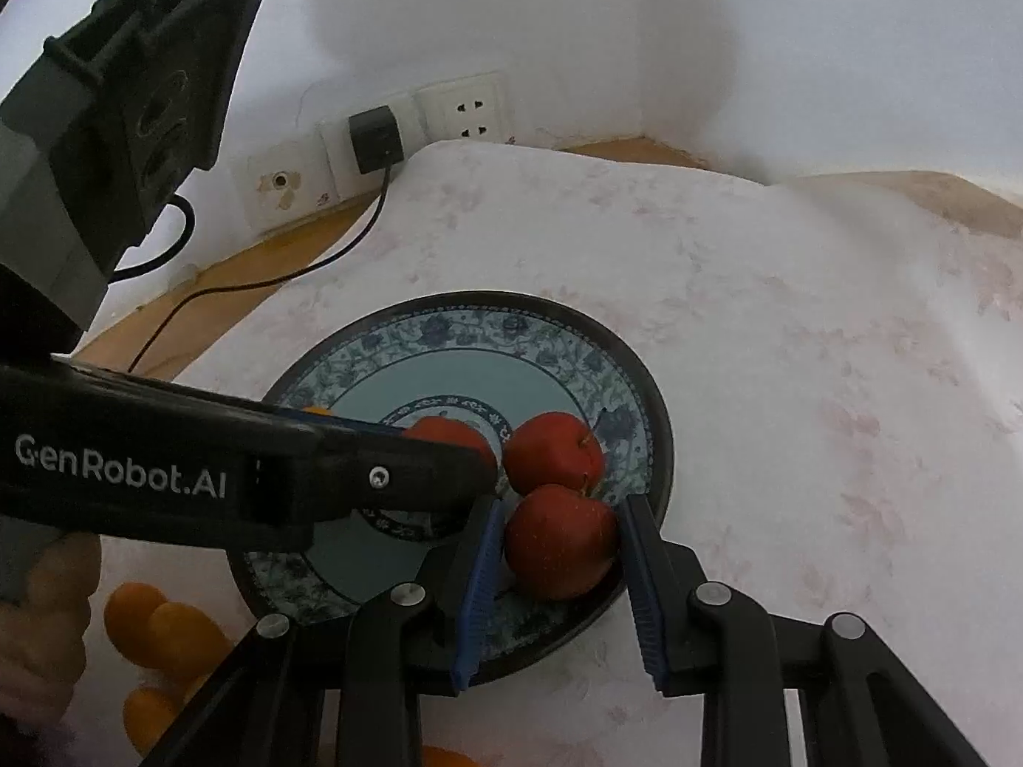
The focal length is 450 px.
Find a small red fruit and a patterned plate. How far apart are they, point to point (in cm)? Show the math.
Small red fruit: pixel (560, 534), depth: about 10.9 cm
Patterned plate: pixel (490, 360), depth: about 20.4 cm
Difference in the image plane: about 5.9 cm
Depth difference = 20.4 - 10.9 = 9.5 cm
Straight-line distance = sqrt(difference in the image plane^2 + depth difference^2) = sqrt(5.9^2 + 9.5^2) = 11.2 cm
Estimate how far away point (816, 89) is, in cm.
23.1
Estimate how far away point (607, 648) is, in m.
0.122
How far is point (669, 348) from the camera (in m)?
0.209
